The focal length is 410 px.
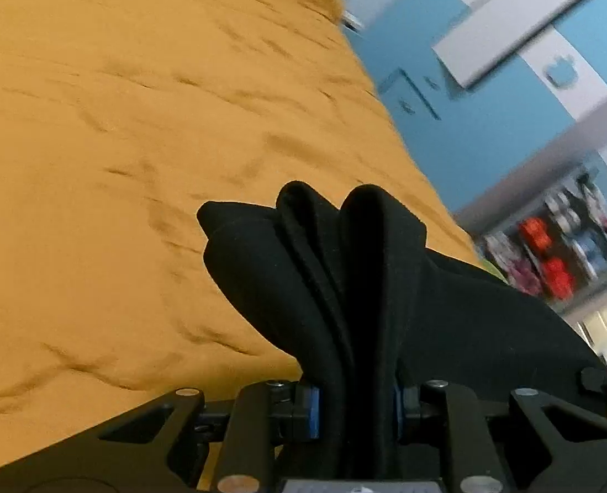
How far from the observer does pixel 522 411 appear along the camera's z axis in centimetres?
7.7

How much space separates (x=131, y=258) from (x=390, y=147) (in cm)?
58.8

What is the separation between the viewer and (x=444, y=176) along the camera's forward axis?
5.326ft

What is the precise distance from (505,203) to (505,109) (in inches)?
17.40

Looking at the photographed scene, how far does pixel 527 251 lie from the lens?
160.5cm

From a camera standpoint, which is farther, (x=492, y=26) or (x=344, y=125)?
(x=492, y=26)

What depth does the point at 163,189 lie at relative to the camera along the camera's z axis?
13.13 inches

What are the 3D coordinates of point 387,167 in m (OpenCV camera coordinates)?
(0.138, -0.135, 0.672)

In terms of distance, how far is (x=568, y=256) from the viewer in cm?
146.7

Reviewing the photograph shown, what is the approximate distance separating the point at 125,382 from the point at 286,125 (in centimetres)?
39.4

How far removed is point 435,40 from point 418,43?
0.089 meters

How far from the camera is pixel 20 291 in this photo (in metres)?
0.204

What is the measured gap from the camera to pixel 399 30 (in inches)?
70.45

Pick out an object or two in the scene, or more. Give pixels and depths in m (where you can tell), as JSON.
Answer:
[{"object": "black pants", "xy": [336, 280]}, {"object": "orange bedspread", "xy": [82, 120], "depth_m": 0.313}]

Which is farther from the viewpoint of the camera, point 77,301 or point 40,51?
point 40,51

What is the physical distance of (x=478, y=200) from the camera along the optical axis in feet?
5.101

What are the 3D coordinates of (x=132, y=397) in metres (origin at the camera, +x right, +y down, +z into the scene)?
(-0.103, 0.086, 0.215)

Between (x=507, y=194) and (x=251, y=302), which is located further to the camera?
(x=507, y=194)
